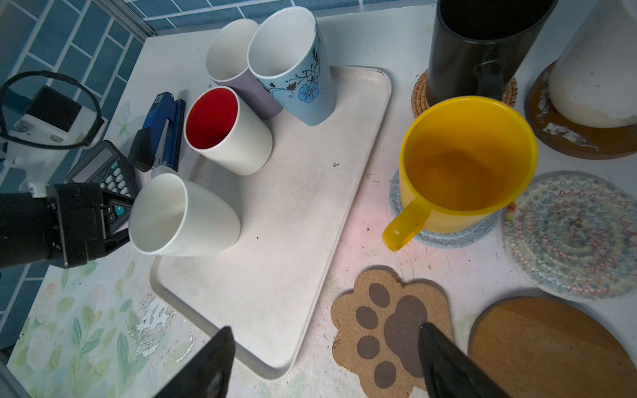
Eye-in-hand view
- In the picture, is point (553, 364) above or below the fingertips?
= Below.
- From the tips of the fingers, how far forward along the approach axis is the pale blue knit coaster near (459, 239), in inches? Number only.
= 5.0
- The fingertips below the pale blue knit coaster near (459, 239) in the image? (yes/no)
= Yes.
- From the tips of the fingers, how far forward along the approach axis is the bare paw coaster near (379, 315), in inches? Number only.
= 4.0
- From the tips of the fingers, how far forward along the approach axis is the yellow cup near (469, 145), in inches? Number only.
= 5.3
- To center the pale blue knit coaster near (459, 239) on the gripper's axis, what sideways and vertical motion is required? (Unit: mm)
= 140 right, 42 down
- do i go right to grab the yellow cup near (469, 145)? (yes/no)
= Yes.
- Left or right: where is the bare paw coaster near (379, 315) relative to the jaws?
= right
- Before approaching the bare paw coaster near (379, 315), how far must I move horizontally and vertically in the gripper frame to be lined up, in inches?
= 2.4 right, 4.5 down
